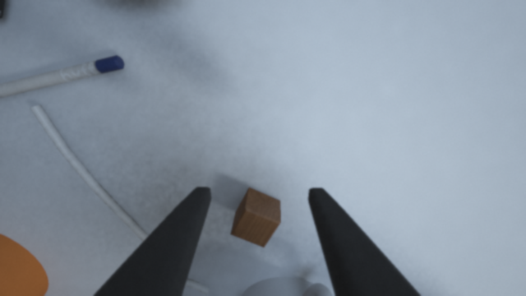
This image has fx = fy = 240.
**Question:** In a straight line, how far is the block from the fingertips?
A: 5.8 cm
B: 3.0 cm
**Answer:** A

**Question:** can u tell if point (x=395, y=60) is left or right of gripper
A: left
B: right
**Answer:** B

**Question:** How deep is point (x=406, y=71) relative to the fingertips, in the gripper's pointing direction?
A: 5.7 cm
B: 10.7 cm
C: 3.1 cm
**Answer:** A

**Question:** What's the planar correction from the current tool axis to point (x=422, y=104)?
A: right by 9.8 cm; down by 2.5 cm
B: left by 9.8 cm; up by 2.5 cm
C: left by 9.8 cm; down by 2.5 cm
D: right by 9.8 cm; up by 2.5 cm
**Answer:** D

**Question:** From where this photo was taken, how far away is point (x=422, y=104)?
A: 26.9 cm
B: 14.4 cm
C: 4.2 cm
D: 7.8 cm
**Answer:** B

